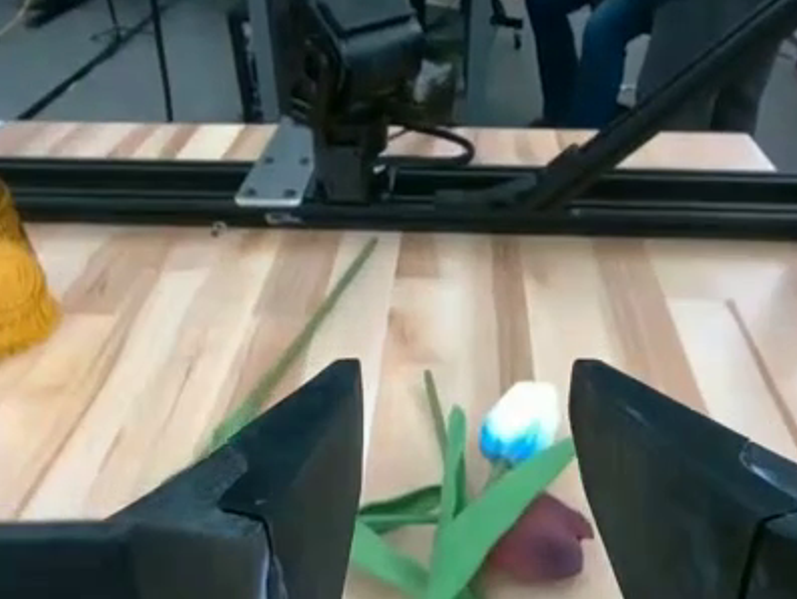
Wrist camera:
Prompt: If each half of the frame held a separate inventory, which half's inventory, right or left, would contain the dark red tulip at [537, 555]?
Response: Right

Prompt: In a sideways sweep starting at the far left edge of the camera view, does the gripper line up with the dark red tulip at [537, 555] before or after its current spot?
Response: After

